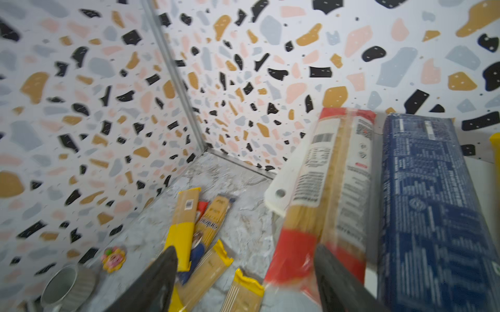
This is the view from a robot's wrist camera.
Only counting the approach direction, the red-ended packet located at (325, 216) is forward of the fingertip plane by 0.069 metres.
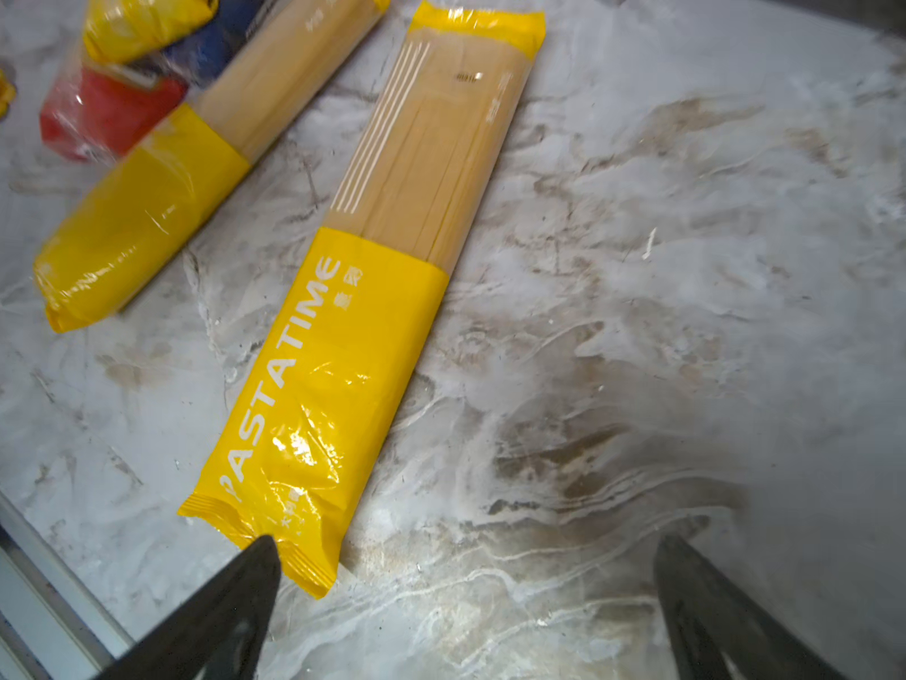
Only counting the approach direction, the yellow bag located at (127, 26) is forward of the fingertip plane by 0.235 metres.
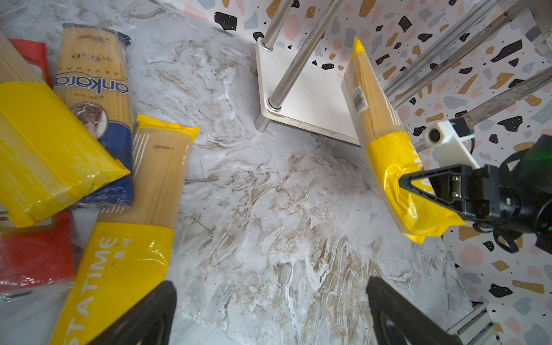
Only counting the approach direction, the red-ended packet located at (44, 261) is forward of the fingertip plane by 0.069 metres.
